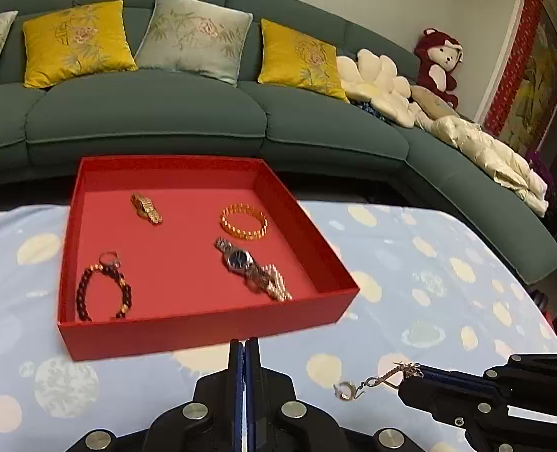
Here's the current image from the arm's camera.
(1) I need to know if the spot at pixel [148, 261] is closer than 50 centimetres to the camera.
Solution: Yep
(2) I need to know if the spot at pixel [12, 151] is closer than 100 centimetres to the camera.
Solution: Yep
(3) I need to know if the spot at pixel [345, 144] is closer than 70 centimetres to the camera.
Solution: Nope
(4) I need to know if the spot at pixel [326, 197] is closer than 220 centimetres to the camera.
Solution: Yep
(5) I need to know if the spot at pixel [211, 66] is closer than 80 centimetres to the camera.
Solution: Nope
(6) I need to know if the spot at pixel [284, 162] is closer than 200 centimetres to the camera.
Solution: Yep
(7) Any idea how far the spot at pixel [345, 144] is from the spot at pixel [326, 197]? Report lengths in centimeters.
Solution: 37.5
